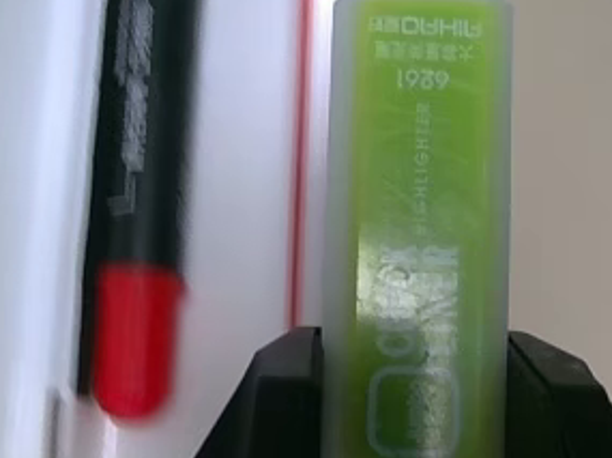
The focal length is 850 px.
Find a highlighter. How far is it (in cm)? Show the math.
Location: (417, 293)
Edge pixels: (321, 325), (505, 325)
Size in the image = 505 - 321 = 184 px
Physical size ~ 2.5 cm
Distance from the camera = focal length * physical size / size in the image = 850 * 2.5 / 184 = 11.5 cm
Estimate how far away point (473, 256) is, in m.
0.114
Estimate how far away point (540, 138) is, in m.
0.189
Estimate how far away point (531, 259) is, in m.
0.184
